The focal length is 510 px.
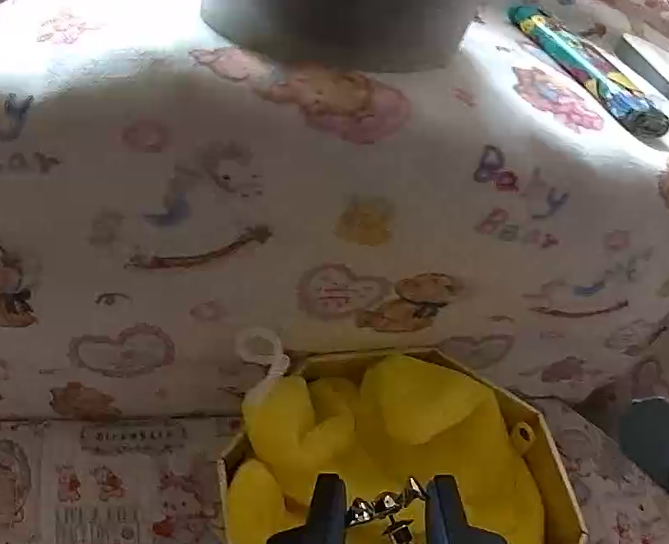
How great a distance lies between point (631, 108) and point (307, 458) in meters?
0.150

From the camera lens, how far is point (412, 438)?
161 millimetres

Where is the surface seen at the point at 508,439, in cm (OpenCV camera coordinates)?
(6.7, 6.3, 17.9)

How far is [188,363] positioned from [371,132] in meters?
0.101

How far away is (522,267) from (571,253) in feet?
0.053

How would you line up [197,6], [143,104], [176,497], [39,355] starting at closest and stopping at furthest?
1. [143,104]
2. [197,6]
3. [39,355]
4. [176,497]

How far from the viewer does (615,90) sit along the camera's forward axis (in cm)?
14.0

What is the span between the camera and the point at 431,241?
135mm

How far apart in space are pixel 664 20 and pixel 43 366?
31.5 cm

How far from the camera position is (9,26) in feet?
0.346

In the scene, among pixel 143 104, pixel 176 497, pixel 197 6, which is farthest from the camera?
pixel 176 497

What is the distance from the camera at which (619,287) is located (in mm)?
159

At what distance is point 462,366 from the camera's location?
18.4 centimetres

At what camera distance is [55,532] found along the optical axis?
0.149m

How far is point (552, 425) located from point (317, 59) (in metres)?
0.208

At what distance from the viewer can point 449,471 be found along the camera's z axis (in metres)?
0.171

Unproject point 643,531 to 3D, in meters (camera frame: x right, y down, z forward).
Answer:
(0.164, 0.132, 0.204)

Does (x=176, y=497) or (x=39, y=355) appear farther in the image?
(x=176, y=497)

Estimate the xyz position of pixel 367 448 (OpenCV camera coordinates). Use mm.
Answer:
(11, 61, 167)

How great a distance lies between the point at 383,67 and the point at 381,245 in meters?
0.048

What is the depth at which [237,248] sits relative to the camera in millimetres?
132

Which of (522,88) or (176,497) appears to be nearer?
(522,88)

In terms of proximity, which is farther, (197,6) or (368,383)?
(368,383)
